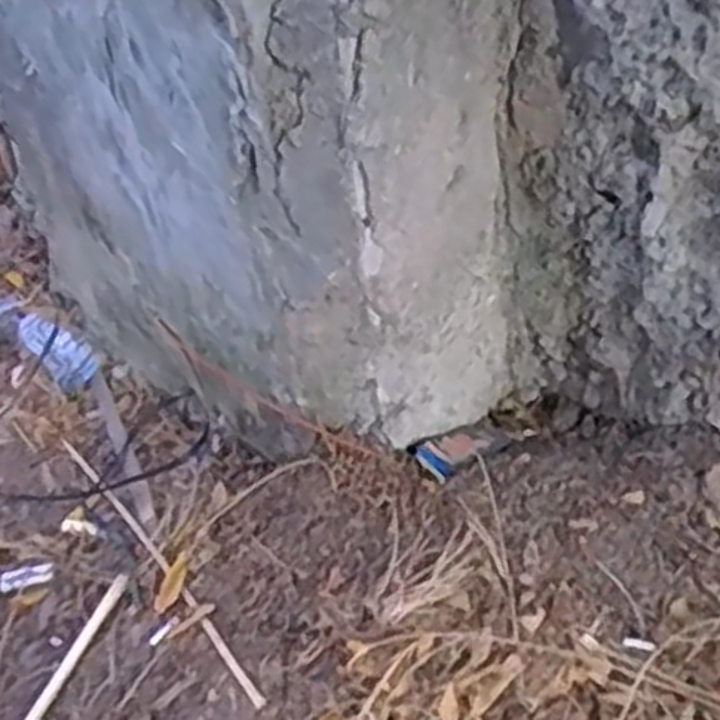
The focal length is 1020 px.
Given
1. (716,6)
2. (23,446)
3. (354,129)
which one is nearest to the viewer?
(716,6)

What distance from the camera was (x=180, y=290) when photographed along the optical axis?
123.4 centimetres

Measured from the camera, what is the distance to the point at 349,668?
1.001 meters

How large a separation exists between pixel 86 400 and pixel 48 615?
0.345 meters

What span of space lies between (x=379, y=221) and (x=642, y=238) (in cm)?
25.6

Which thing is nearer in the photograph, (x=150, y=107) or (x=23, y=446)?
(x=150, y=107)

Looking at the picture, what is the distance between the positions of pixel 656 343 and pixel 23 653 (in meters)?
0.728

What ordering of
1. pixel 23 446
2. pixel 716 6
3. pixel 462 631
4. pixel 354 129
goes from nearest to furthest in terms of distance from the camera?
pixel 716 6 < pixel 354 129 < pixel 462 631 < pixel 23 446

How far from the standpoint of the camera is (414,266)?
104.2 centimetres

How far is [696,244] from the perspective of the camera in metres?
0.972

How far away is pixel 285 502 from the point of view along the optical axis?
3.784ft

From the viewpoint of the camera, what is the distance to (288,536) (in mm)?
1126

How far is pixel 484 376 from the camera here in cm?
120.6

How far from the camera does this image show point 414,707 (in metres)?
0.964

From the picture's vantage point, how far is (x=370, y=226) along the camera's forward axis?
38.55 inches

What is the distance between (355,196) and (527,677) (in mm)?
466

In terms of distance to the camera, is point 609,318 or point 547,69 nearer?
point 547,69

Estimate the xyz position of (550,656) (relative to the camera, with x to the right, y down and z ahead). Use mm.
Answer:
(174, 268, 977)

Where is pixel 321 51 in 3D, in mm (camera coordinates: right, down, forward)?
(-34, -274, 883)

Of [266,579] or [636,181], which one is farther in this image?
[266,579]

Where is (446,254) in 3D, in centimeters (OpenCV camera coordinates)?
(9.0, -11.2, 107.0)

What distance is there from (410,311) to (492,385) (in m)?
0.210

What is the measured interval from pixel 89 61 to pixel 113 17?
0.101 m
